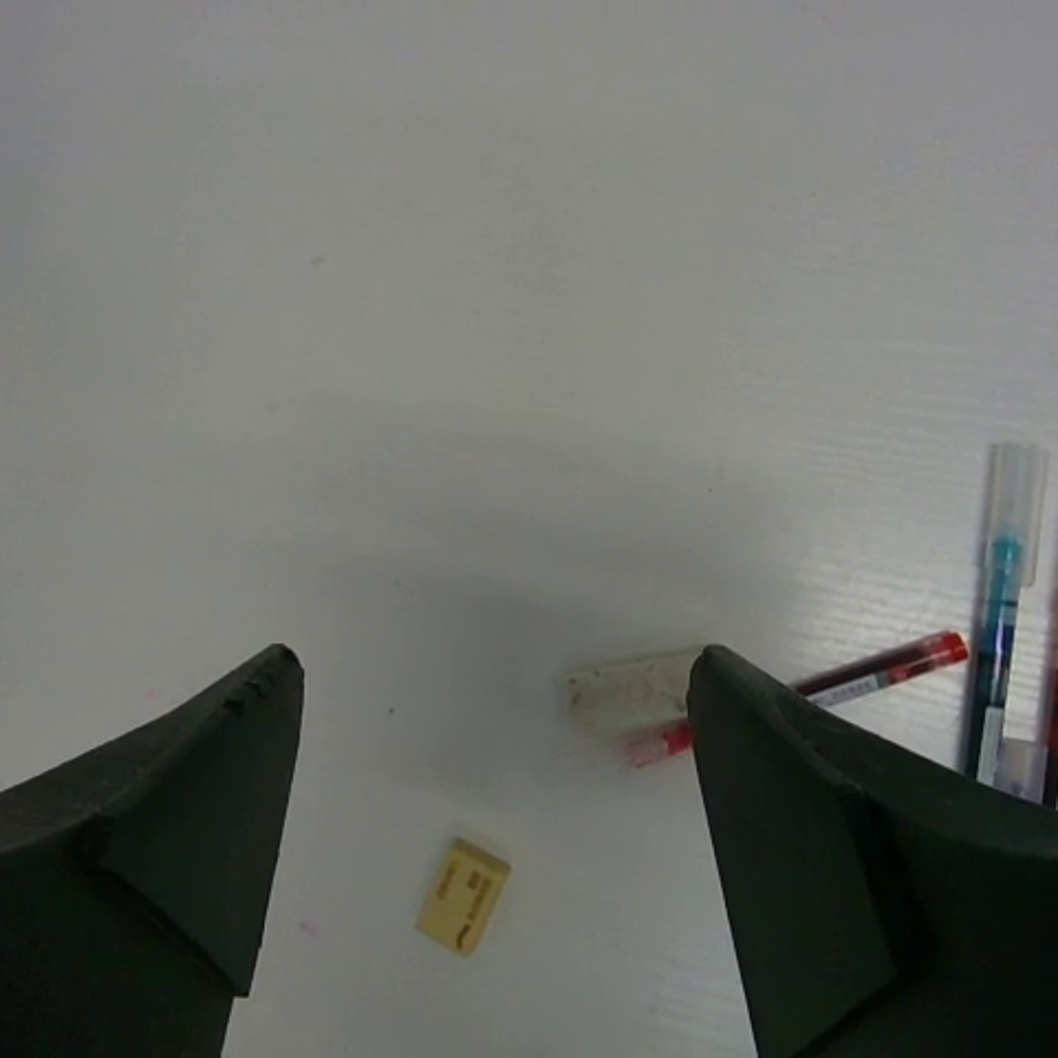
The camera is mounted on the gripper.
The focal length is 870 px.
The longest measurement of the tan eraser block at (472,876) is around 3.4 centimetres.
